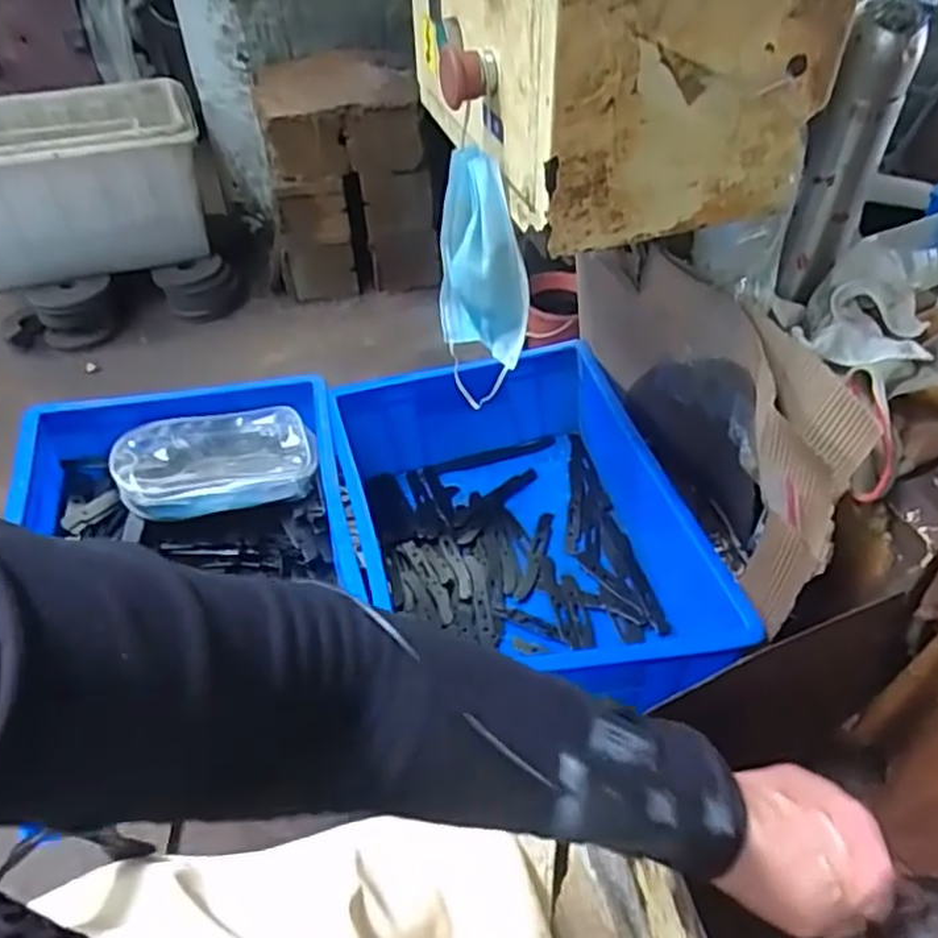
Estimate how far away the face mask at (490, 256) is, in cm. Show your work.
Opposite edges: (480, 148), (480, 409)
Actual size ≈ 21.2 cm
Size in the image = 409 - 148 = 261 px
Focal length ≈ 760 px
Depth = focal length · actual size / size in the image = 760 · 21.2 / 261 = 61.7 cm
